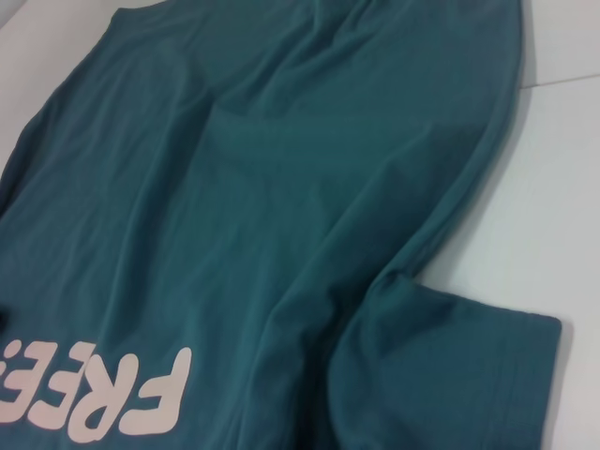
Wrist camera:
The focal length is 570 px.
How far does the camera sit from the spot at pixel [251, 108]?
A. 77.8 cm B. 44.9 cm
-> B
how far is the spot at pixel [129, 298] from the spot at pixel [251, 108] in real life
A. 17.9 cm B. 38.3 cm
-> A
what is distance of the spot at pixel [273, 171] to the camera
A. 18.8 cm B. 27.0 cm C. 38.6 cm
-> C
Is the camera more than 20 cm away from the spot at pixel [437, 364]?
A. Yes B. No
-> A
